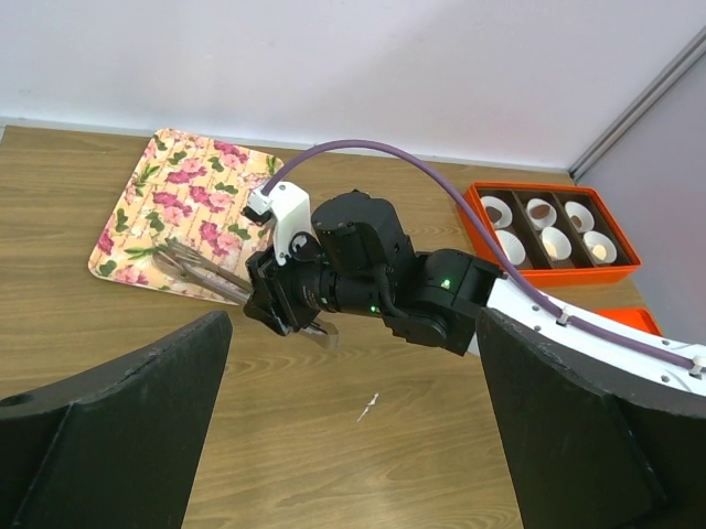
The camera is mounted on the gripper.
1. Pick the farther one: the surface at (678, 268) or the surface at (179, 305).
The surface at (678, 268).
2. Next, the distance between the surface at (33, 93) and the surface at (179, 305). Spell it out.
Forty centimetres.
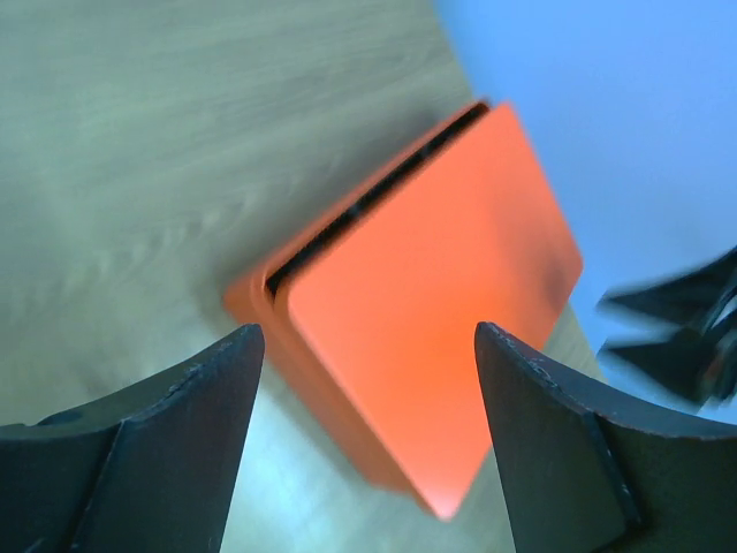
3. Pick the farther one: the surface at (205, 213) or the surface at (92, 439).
The surface at (205, 213).
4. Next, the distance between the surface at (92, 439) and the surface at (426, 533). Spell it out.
Thirty-seven centimetres.
